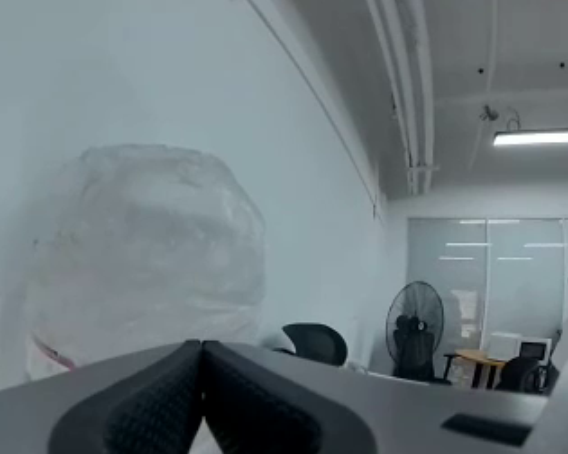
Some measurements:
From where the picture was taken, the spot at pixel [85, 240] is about 15 centimeters away.
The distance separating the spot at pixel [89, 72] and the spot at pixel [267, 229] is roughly 60 centimeters.
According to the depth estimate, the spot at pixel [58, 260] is 15 centimeters from the camera.
